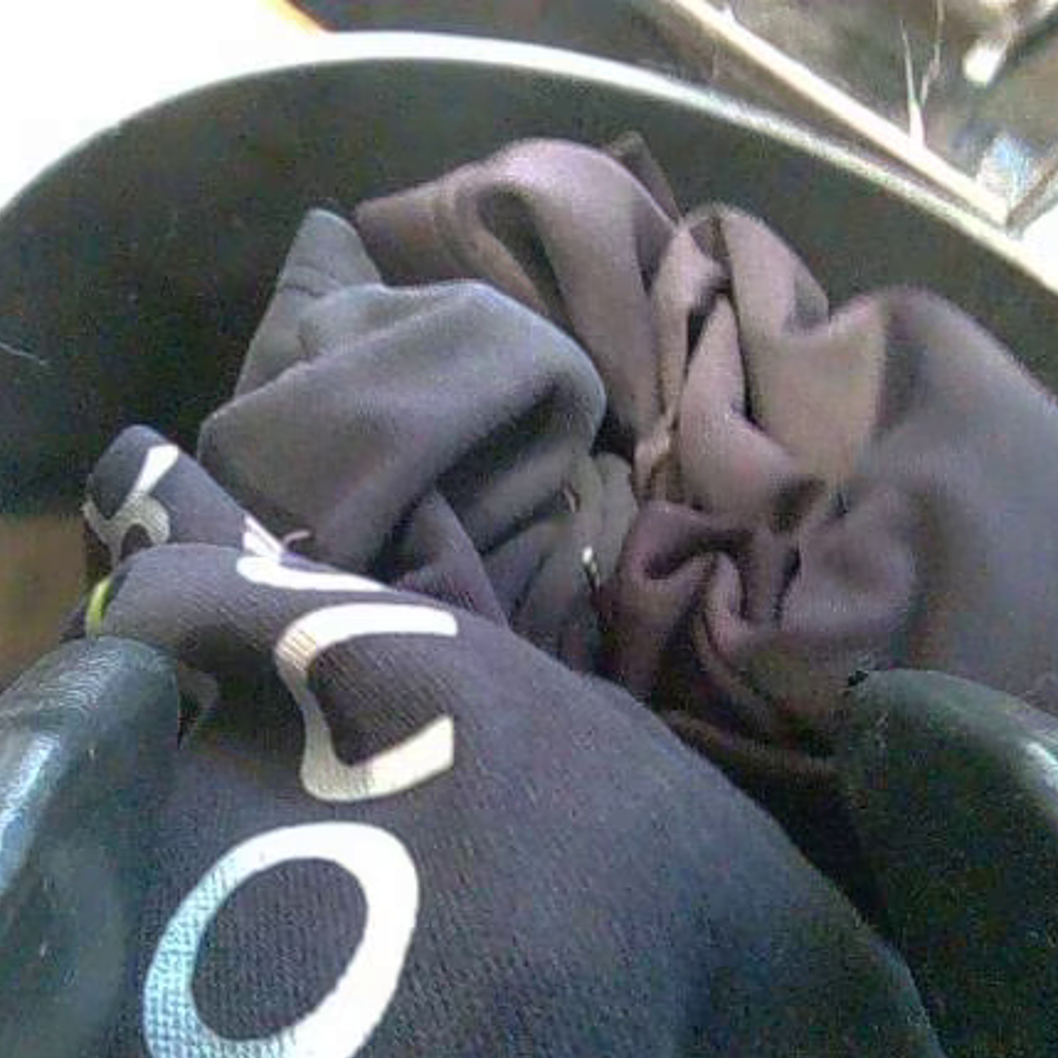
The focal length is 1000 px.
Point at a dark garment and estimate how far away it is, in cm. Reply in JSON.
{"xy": [405, 432], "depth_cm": 17.1}
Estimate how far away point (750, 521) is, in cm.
17.4
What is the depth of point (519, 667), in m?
0.11
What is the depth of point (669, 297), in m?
0.21
